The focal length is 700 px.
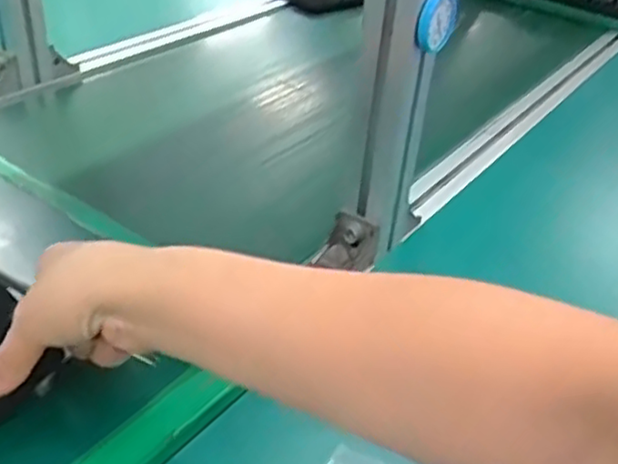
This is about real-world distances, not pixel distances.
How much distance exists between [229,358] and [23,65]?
1.660 feet

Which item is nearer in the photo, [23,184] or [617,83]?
[23,184]

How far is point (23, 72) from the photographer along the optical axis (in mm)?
716

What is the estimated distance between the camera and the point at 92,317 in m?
0.35

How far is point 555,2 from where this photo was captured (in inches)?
38.34

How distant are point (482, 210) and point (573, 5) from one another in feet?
2.50

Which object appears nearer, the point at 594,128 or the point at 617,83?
the point at 617,83

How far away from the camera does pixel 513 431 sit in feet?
0.95

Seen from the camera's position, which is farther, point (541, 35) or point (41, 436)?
point (541, 35)

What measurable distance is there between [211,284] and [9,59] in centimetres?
49.5

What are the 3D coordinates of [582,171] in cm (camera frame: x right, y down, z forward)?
(52.6, -11.6, 133.6)

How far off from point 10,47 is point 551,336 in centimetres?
61.1

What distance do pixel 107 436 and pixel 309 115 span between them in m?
0.44

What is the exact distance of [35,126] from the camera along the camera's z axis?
2.448 ft

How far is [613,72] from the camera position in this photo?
1040mm

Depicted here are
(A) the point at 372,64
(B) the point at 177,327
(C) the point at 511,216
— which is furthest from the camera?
(C) the point at 511,216

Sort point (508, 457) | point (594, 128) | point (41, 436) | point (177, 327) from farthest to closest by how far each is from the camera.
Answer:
1. point (594, 128)
2. point (41, 436)
3. point (177, 327)
4. point (508, 457)

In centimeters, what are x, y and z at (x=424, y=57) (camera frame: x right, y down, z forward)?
(7.6, -11.5, 46.1)

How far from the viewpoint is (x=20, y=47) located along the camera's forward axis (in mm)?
700

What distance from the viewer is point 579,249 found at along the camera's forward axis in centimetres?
156.0

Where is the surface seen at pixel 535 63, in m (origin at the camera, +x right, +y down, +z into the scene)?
(0.362, -0.269, 1.112)

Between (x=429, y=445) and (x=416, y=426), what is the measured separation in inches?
0.42

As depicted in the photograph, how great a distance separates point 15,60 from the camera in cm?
70.7
